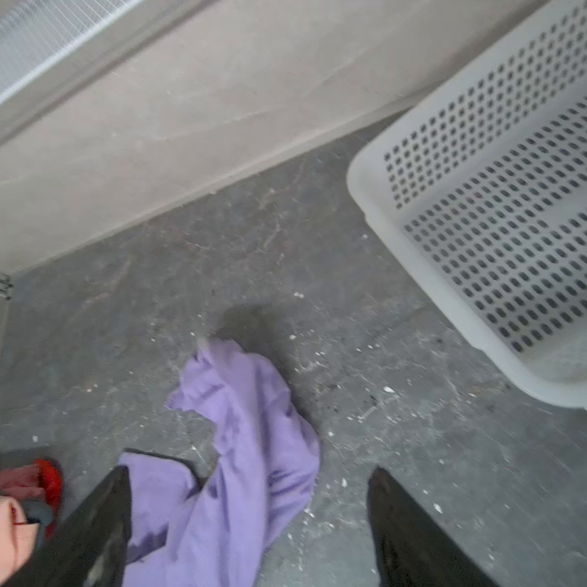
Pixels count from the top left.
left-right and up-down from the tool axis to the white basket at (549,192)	321 mm right, 21 mm up
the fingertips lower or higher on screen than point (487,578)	higher
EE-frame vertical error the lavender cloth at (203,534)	319 mm down
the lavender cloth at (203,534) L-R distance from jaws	51 mm left
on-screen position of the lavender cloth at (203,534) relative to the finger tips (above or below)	below
